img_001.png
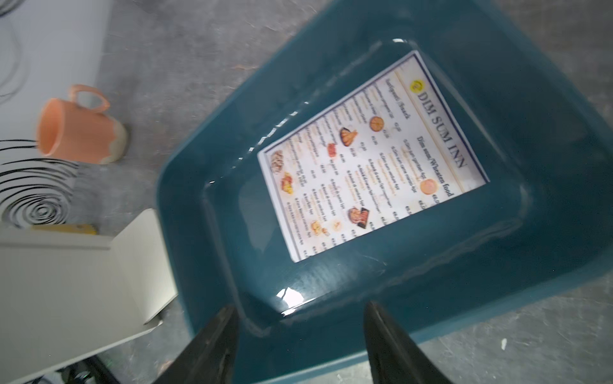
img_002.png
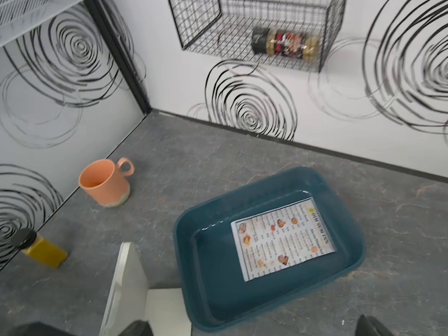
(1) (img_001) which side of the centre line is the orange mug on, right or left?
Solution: left
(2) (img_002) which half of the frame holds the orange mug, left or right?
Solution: left
